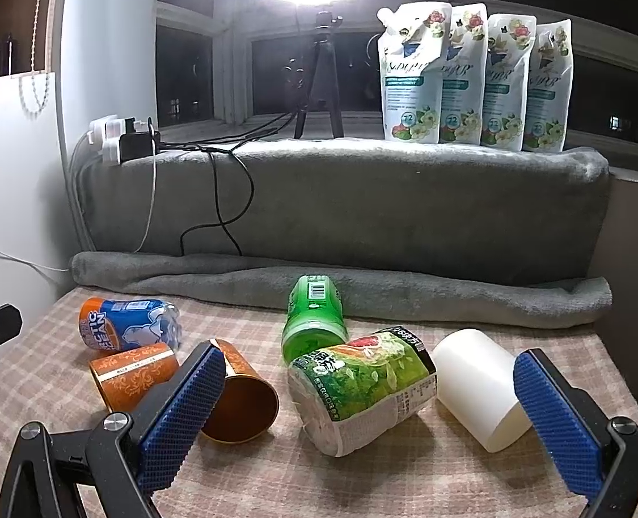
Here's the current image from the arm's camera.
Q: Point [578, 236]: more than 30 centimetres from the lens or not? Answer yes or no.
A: yes
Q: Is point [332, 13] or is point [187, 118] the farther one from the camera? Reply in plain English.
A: My answer is point [187, 118].
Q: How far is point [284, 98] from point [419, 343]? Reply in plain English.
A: Estimated: 113.4 centimetres.
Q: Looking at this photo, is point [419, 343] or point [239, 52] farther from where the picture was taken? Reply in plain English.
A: My answer is point [239, 52].
